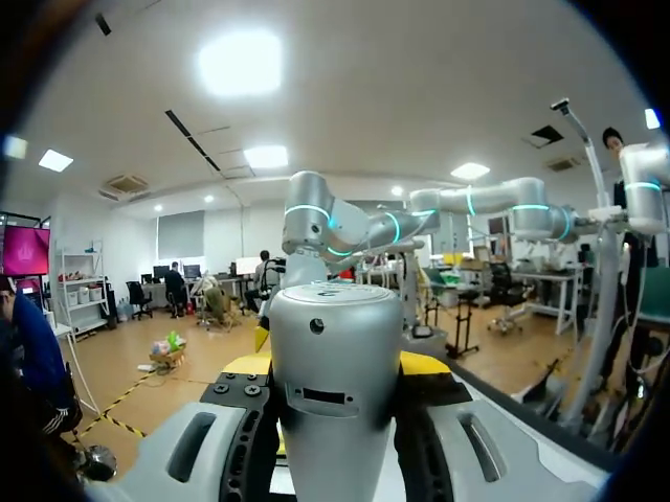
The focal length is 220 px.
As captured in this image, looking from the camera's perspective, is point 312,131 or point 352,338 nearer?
point 352,338

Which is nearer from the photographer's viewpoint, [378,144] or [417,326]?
[417,326]

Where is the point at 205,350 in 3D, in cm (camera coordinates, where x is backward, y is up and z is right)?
(-230.9, -119.4, -174.6)

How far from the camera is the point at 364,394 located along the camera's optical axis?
6.6cm

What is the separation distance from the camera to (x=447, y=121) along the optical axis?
6.770ft

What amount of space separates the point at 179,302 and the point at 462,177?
6640 millimetres

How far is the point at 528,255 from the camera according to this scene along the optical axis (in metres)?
2.447

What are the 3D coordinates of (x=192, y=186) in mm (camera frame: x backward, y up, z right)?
(-3335, 1362, -2794)

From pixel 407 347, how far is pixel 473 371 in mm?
694

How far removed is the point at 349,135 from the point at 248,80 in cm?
155.6

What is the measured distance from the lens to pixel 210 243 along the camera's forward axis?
14.493ft

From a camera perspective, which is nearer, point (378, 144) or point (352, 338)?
point (352, 338)

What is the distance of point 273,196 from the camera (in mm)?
4575

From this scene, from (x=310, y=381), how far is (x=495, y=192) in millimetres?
706

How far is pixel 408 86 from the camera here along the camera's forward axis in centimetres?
153.5

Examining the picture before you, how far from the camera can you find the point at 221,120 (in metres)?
1.789

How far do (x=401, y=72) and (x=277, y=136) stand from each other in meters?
1.676

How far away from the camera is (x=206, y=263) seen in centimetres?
438.0

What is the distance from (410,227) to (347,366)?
2.225 feet

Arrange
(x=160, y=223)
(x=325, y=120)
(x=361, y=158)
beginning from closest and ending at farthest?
(x=325, y=120) → (x=361, y=158) → (x=160, y=223)

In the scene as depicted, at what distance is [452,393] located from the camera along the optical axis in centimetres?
6.1

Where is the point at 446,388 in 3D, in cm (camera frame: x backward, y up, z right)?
(-6.5, -4.8, 3.9)

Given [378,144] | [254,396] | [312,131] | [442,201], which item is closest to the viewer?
[254,396]
